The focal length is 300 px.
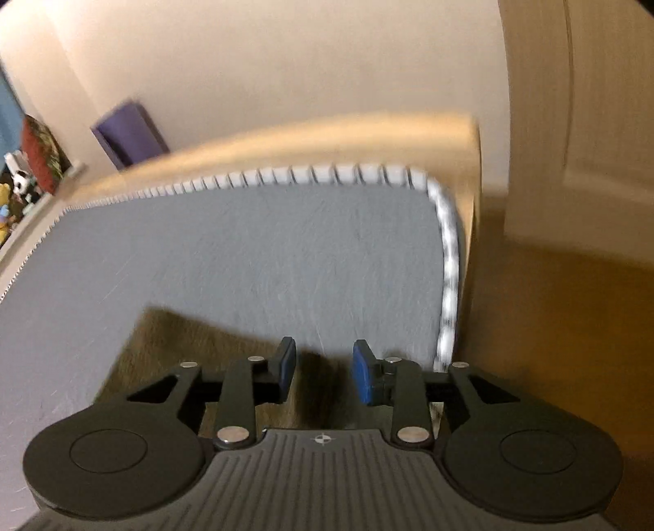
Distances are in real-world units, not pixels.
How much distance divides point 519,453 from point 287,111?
3.285 ft

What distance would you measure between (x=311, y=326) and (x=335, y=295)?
0.115 feet

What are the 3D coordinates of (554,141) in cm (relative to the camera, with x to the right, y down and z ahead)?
(56.1, -33.3, 54.5)

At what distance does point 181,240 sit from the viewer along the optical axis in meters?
0.436

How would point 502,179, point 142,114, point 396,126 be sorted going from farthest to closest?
point 142,114 > point 502,179 > point 396,126

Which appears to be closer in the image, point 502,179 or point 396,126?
point 396,126

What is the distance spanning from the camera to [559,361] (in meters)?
0.570

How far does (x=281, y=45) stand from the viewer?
69.8 cm

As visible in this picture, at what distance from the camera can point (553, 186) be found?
633 mm

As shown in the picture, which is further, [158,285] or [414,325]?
[158,285]

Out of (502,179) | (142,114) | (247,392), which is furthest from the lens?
(142,114)

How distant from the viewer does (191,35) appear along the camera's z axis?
2.312 ft

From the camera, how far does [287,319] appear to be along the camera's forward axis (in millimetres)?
260

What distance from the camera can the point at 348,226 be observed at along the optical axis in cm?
31.7

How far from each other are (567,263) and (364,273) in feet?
2.728

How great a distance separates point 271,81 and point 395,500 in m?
1.008

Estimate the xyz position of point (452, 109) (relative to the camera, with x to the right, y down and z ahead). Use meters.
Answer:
(0.344, -0.462, 0.701)

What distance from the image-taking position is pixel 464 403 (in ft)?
0.226

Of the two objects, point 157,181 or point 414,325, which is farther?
point 157,181

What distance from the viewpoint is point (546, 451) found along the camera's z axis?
0.147 ft

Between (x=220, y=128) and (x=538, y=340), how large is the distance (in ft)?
3.952

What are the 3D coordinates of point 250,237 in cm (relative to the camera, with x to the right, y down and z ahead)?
(-9.4, -4.9, 36.8)

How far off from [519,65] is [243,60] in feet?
2.551
